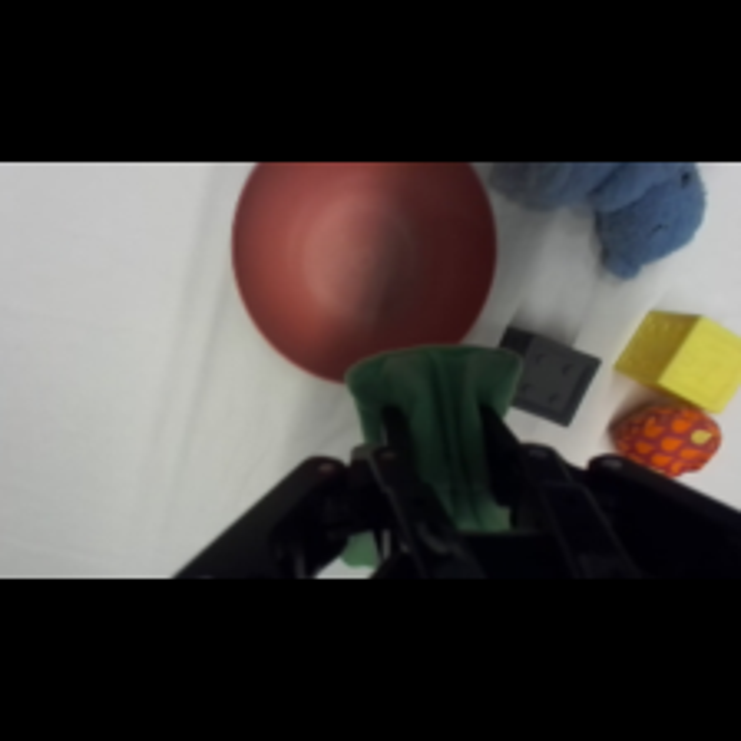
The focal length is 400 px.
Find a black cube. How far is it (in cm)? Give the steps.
Position in the image: (547, 378)
Edges: (526, 412), (554, 341)
Size in pixels = √((554 − 526)² + (412 − 341)²) = 76 px
Physical size ≈ 5.6 cm
Distance = focal length × physical size / size in pixels = 400 × 5.6 / 76 = 29.5 cm
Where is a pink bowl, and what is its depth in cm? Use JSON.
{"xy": [365, 266], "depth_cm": 32.1}
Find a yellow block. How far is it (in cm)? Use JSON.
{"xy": [683, 355], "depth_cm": 28.9}
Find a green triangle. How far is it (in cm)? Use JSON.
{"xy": [438, 415], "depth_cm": 14.4}
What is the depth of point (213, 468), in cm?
35.8
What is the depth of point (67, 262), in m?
0.32
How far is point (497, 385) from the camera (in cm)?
15.1
